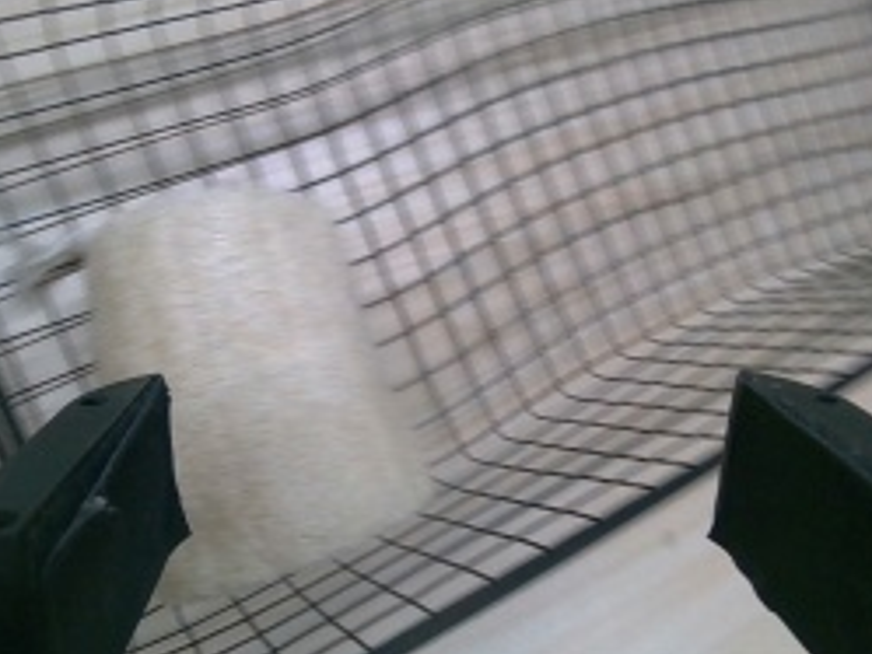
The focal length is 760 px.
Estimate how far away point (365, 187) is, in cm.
22.3
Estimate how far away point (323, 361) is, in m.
0.15
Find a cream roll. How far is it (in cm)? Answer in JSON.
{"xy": [246, 386], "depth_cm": 14.5}
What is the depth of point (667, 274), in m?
0.26
